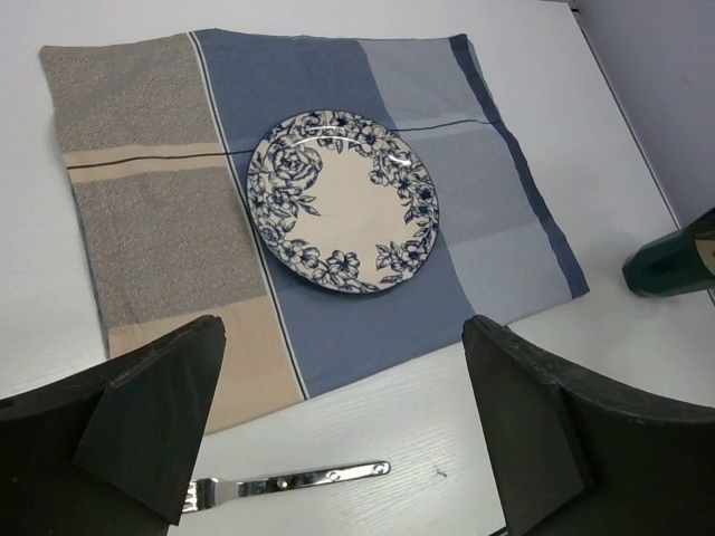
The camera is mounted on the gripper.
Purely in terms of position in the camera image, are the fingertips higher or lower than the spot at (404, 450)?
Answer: The fingertips are higher in the camera image.
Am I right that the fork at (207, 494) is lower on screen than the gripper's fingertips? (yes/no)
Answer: Yes.
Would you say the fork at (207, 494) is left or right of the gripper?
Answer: The answer is left.
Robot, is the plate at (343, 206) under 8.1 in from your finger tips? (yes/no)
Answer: no
